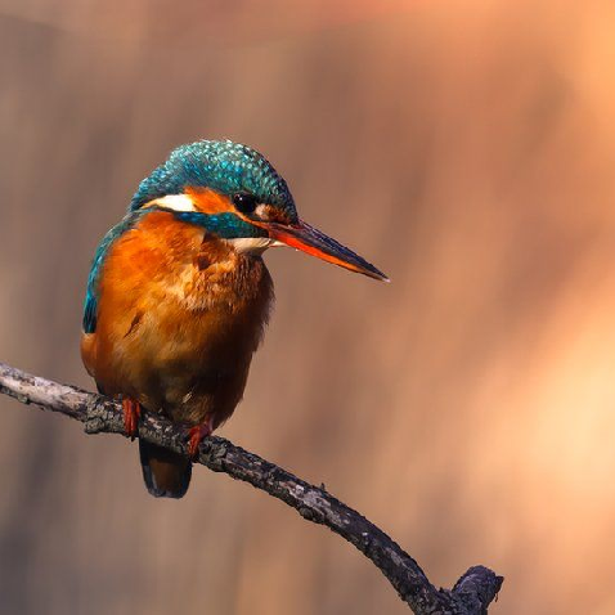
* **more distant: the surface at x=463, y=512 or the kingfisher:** The surface at x=463, y=512.
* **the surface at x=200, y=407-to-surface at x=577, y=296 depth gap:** 0.164 metres.
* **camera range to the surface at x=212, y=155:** 0.530 metres.
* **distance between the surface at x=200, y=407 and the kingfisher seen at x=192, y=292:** 0.044 metres.
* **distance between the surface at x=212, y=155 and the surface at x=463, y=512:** 0.254 metres.
